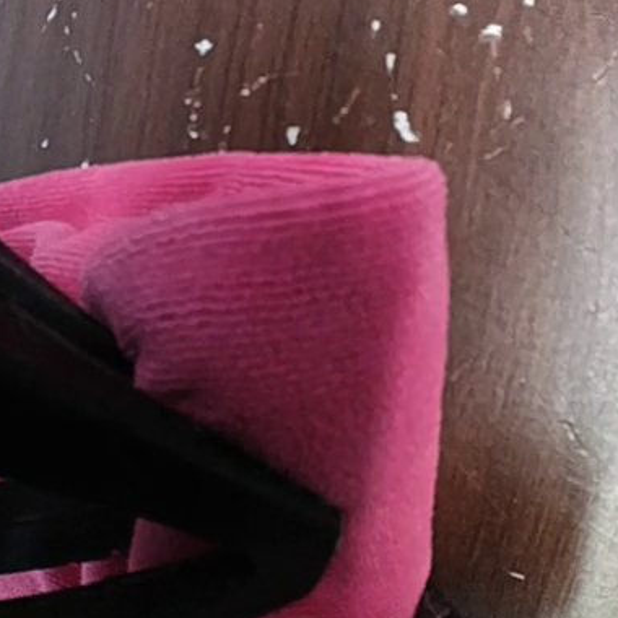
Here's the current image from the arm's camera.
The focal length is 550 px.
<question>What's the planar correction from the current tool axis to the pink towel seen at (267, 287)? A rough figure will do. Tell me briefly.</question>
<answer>Move 0 cm to the left and 7 cm up.</answer>
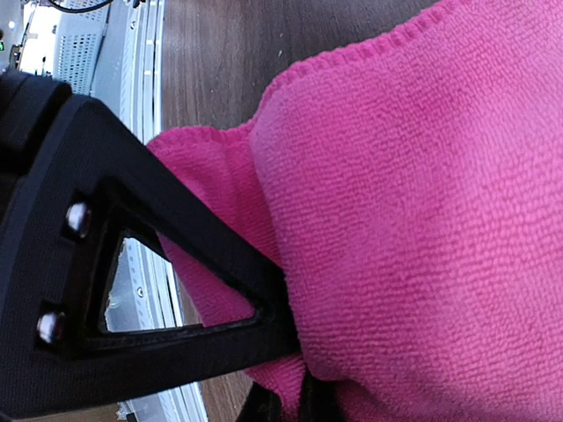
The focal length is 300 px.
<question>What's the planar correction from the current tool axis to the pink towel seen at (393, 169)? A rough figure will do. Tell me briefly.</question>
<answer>Move 2 cm to the right and 7 cm up.</answer>
